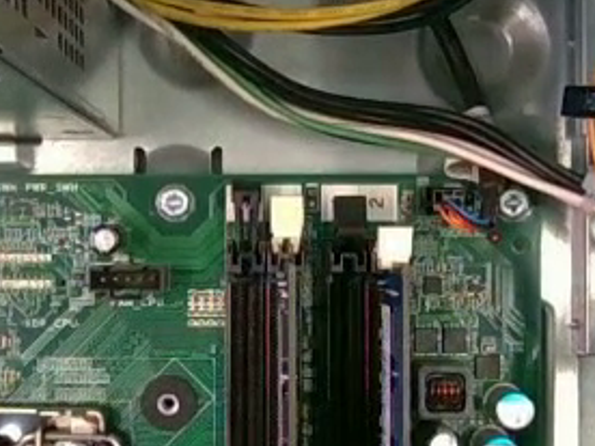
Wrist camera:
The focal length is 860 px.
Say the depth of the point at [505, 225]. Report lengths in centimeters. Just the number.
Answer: 18.6
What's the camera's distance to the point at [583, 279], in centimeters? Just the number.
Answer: 19.4
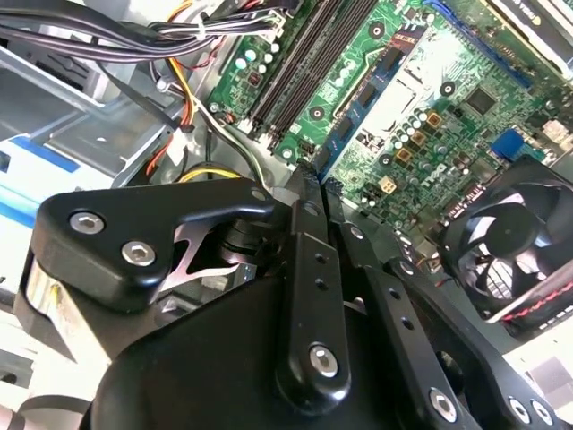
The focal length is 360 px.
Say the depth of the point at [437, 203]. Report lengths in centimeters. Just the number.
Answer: 33.6
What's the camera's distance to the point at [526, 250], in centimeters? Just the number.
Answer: 22.1
